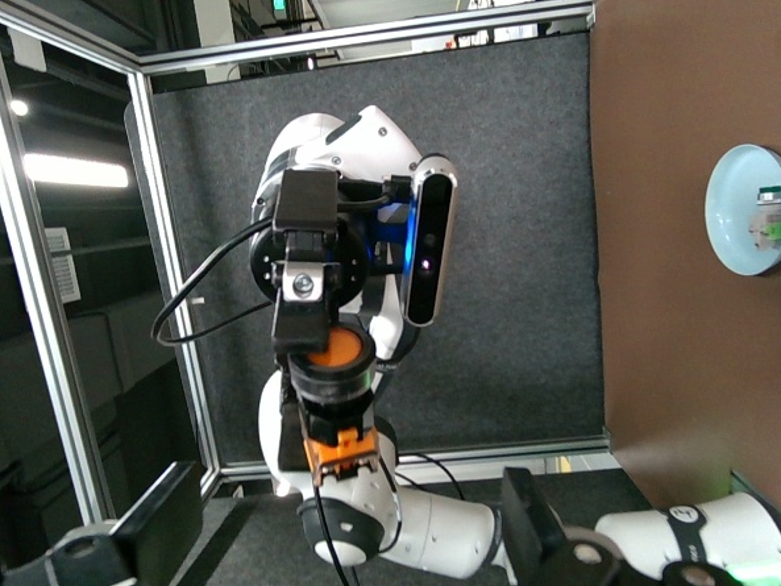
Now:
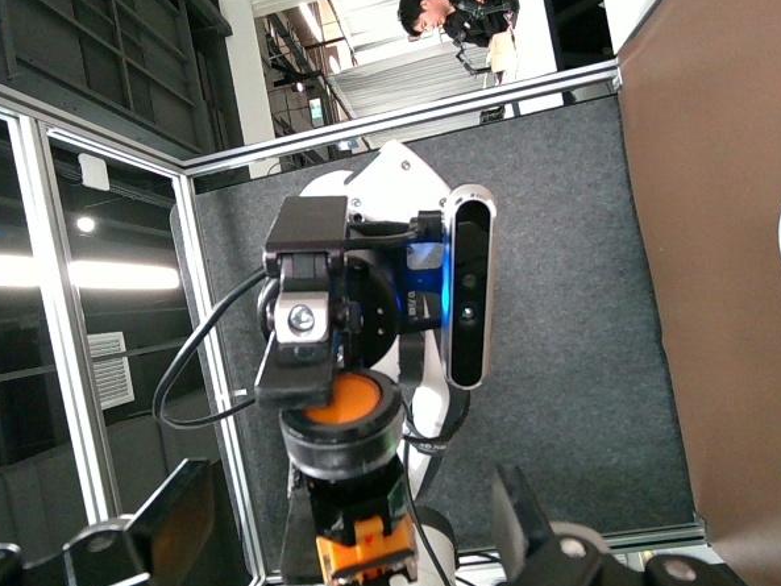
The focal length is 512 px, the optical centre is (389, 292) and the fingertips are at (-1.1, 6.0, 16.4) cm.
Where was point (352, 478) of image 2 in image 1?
[339, 403]
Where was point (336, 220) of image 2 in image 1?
[329, 199]
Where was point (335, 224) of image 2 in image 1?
[328, 204]
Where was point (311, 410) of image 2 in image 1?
[311, 354]
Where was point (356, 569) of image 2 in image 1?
[335, 462]
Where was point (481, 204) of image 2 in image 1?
[445, 178]
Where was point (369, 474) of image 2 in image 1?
[351, 401]
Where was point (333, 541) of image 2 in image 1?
[322, 444]
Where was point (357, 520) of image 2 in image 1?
[340, 430]
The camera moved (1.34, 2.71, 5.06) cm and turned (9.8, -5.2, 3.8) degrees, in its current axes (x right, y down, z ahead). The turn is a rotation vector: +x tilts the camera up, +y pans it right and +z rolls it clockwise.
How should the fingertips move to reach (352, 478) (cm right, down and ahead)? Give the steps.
In image 1: (339, 403)
Lens distortion: small
Corrected for the turn = (339, 403) rotated by (-9.8, 5.2, -3.8) degrees = (395, 500)
Shift in x = 395 − 352 = 43 px
Pixels from centre = 395 − 389 = 6 px
Depth = (focal length × move right − pixels from centre × move ahead) ÷ shift = (512 × 1.34 − 6 × 5.06) ÷ 43 = (686.08 − 30.36) ÷ 43 = 655.72 ÷ 43 = 15.2 cm
Right of the camera = (x − centre x) × depth ÷ focal length = (352 − 389) × 15.2 ÷ 512 = -1.1 cm
Down from the camera = (y − centre y) × depth ÷ focal length = (478 − 292) × 15.2 ÷ 512 = 5.5 cm
Offset = (right, down, depth) − fingertips = (-1.1, 5.5, 15.2) − (-1.1, 6.0, 16.4) = (0.0, -0.5, -1.2) cm
Would closing now pinch that exact spot? yes
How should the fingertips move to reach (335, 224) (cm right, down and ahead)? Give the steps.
In image 1: (328, 204)
Lens distortion: small
Corrected for the turn = (328, 204) rotated by (-9.8, 5.2, -3.8) degrees = (373, 295)
Shift in y = 295 − 224 = 71 px
Pixels from centre = 295 − 292 = 3 px
Depth = (focal length × move down − pixels from centre × move ahead) ÷ shift = (512 × 2.71 − 3 × 5.06) ÷ 71 = (1387.52 − 15.18) ÷ 71 = 1372.34 ÷ 71 = 19.3 cm
Right of the camera = (x − centre x) × depth ÷ focal length = (335 − 389) × 19.3 ÷ 512 = -2.0 cm
Down from the camera = (y − centre y) × depth ÷ focal length = (224 − 292) × 19.3 ÷ 512 = -2.6 cm
Offset = (right, down, depth) − fingertips = (-2.0, -2.6, 19.3) − (-1.1, 6.0, 16.4) = (-0.9, -8.6, 2.9) cm
Would closing now pinch that exact spot? no
